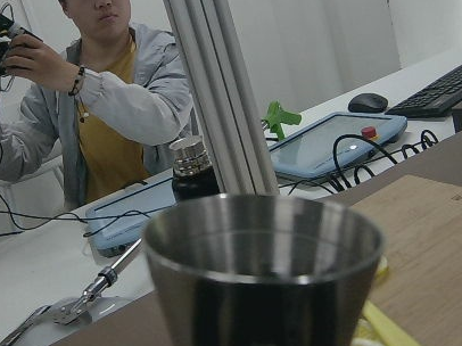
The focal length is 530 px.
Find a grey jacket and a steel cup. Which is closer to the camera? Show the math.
Grey jacket: pixel (150, 109), depth ~ 120.9 cm
Steel cup: pixel (228, 283), depth ~ 8.2 cm
Compare the depths: 8.2 < 120.9
Closer to the camera: steel cup
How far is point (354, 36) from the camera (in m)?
2.593
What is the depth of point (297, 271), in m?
0.117
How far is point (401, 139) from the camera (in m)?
1.088
